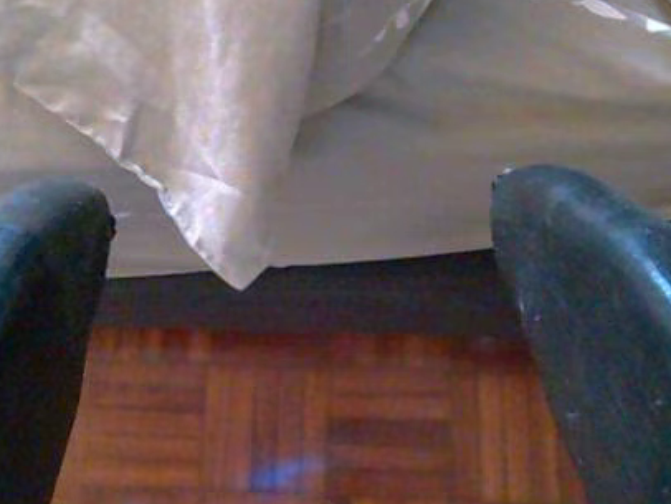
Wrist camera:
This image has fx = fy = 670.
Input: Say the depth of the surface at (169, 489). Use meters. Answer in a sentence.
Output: In camera coordinates, the surface at (169, 489) has a depth of 0.679 meters.
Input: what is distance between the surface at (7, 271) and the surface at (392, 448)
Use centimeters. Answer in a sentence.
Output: The surface at (392, 448) lies at a distance from the surface at (7, 271) of about 65.1 centimeters.
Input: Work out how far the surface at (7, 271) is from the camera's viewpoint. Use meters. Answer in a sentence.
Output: The surface at (7, 271) appears at a camera distance of 0.065 meters.
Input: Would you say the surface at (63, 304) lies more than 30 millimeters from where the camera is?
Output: Yes.
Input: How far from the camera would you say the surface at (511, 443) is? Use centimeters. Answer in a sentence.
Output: The distance from the camera to the surface at (511, 443) is 67.1 centimeters.
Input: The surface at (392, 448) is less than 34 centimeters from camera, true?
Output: No.
